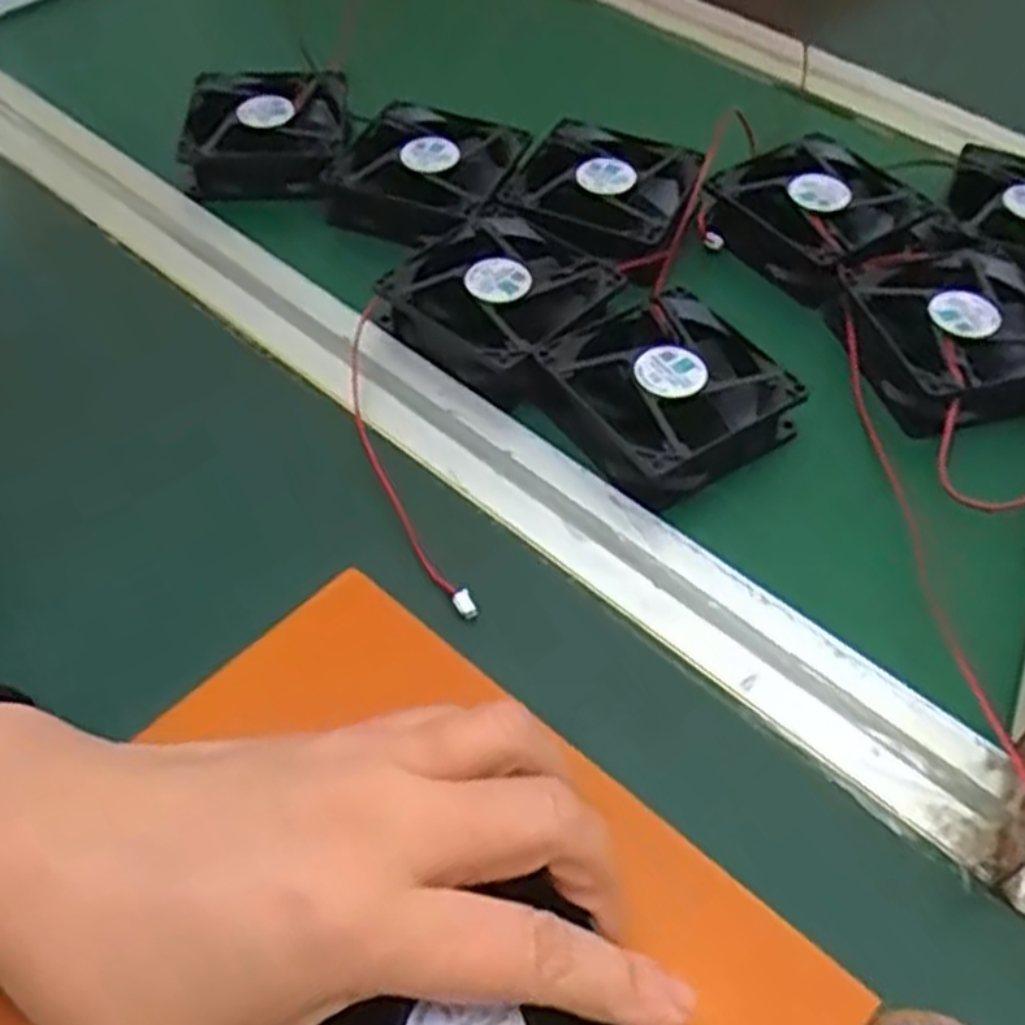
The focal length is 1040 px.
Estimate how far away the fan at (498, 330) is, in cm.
45.1
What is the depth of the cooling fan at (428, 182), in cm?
51.0
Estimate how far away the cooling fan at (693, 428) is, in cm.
41.5
